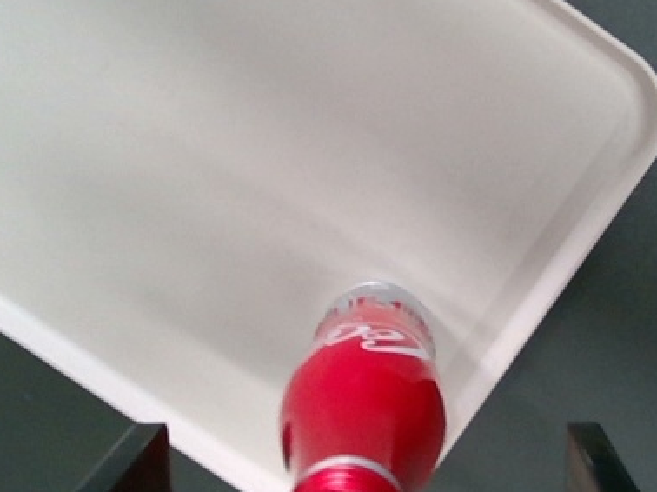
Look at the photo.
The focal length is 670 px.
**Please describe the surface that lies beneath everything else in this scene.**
It is a plain, dark grey surface.

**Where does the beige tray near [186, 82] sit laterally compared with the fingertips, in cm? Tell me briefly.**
9 centimetres to the left or so.

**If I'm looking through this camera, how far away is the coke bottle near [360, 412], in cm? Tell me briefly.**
18 centimetres or so.

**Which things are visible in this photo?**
A red bottle with white lettering, an off-white tray with a raised rim, and the dark tips of a gripper are visible.

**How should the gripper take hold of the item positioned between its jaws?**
The jaws should close gently and evenly on opposite sides of its rounded body, so as to avoid denting it or tipping it over.

